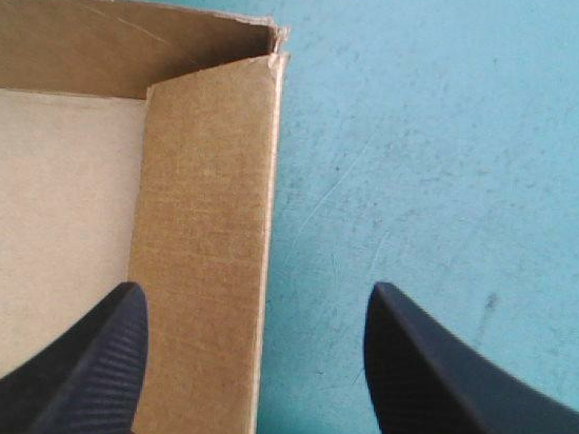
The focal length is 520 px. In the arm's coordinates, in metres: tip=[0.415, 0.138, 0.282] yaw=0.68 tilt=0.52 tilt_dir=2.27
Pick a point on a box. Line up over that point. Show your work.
Box: at (72, 113)
Going straight down, the gripper lands at: (250, 298)
Error right in the image: about -0.112 m
Error up in the image: about 0.103 m
Image right, in the arm's axes = (cos(yaw), sin(yaw)) = (cos(0.68), sin(0.68)) = (0.778, 0.629)
Image up, in the arm's axes = (-sin(yaw), cos(yaw)) = (-0.629, 0.778)
Move = error right * image right + error up * image up = -0.112 * (0.778, 0.629) + 0.103 * (-0.629, 0.778) = (-0.152, 0.010) m
Target = tip + move = (0.415, 0.138) + (-0.152, 0.010) = (0.263, 0.148) m
Distance to move = sqrt((-0.152)^2 + 0.010^2) = 0.152 m
Already lined up (within 0.02 m)? 0.152 >= 0.02, so no
